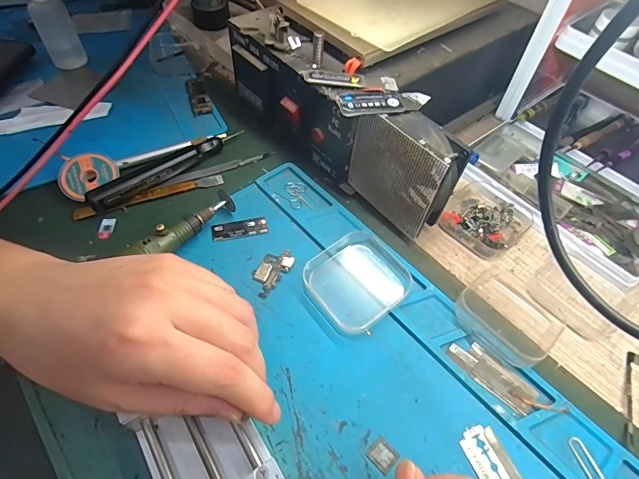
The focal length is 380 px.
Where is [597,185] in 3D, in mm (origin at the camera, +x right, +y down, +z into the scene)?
(257, -50, 355)

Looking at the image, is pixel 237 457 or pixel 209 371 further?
pixel 237 457

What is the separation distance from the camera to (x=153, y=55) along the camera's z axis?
0.433m

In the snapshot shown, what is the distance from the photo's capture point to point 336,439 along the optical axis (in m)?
0.223

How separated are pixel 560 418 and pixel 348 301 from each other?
14.6 cm

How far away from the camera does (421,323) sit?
265mm

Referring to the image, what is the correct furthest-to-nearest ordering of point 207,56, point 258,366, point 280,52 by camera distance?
point 207,56 > point 280,52 > point 258,366

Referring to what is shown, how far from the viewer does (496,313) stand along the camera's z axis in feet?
0.915

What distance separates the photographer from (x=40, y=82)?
1.365ft

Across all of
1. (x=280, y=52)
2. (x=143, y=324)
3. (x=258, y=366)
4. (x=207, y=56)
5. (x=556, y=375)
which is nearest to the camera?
(x=143, y=324)

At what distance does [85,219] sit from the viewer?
0.312 m

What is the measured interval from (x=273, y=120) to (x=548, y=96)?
0.295 m

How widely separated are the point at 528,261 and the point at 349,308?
155mm

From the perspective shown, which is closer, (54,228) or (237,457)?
(237,457)

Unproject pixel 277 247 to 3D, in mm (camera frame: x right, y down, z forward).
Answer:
(-33, 6, 299)

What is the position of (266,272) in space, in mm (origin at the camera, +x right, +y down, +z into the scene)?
(-39, 24, 285)

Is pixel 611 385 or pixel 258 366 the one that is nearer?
pixel 258 366

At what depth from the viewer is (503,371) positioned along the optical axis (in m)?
0.249

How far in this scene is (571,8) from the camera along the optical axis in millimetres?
316

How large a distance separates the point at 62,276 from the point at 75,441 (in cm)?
9.8

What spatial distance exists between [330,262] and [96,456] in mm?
184

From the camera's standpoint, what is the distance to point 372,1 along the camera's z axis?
1.083 ft

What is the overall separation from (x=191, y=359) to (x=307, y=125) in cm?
22.0
